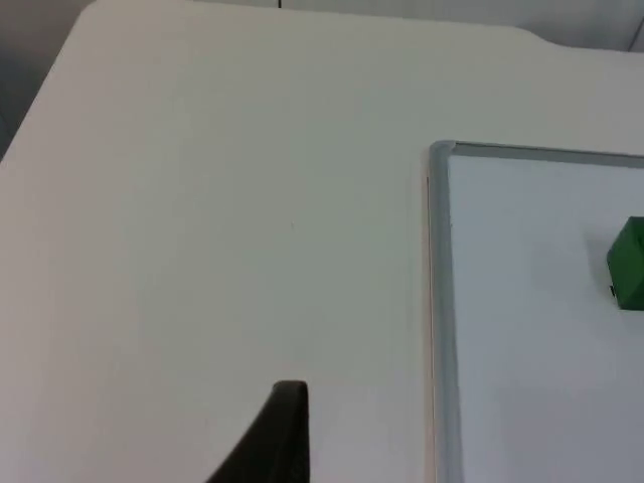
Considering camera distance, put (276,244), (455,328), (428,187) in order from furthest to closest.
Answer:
(428,187) → (276,244) → (455,328)

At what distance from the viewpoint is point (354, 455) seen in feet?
1.287

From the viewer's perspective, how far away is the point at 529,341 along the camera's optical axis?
443 millimetres

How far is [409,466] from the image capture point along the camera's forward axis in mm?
390

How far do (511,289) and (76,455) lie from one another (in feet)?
1.057

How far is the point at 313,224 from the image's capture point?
1.649 ft

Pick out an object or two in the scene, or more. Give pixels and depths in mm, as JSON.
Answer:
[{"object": "green cube", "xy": [629, 264], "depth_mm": 444}]

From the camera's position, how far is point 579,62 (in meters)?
0.643

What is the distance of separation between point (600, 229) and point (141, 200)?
1.233ft

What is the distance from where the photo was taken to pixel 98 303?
45.0cm

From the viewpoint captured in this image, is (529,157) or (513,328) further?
(529,157)

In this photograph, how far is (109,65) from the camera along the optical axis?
0.611m

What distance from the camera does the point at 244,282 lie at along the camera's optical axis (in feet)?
1.532

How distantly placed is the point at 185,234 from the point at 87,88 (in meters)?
0.208

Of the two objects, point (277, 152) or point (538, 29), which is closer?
point (277, 152)

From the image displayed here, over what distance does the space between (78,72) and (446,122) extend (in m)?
0.356

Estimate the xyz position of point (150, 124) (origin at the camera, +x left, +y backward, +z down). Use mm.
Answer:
(160, -564, -116)

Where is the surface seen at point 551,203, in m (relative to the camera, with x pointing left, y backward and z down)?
(-0.190, -0.523, -0.041)
